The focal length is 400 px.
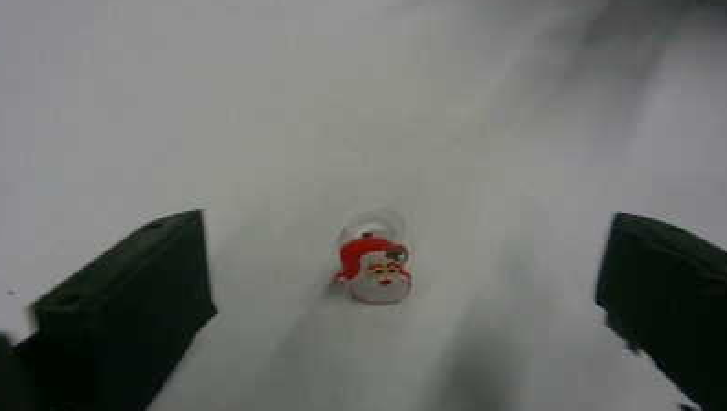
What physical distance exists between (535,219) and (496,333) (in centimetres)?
4.8

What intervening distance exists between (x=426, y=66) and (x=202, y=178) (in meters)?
0.117

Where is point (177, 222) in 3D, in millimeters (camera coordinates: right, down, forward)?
(-38, 4, 81)

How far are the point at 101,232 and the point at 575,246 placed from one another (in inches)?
6.64

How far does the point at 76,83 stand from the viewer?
0.592 feet

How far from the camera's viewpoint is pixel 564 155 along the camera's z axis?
167 millimetres

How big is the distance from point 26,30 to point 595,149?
0.277 meters

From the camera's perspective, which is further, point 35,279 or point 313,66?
point 313,66

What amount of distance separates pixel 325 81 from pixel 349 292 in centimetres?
10.4

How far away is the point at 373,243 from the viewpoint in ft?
0.371

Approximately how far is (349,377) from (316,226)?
5.3cm

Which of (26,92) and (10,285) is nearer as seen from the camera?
(10,285)

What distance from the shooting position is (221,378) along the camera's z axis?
114 millimetres

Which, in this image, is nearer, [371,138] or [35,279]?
[35,279]

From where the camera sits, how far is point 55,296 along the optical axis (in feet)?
0.194

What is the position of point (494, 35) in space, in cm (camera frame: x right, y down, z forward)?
(7.0, -9.1, 21.3)

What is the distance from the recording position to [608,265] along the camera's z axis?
8.4 cm

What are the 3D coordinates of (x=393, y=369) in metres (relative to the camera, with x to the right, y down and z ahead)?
(0.009, 0.049, 0.118)

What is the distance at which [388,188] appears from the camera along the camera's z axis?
6.07 inches

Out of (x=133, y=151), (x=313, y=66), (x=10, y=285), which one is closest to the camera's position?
(x=10, y=285)

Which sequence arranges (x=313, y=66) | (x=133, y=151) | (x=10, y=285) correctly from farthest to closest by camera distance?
(x=313, y=66) → (x=133, y=151) → (x=10, y=285)

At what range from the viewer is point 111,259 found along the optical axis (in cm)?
6.9

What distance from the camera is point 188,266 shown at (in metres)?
0.080
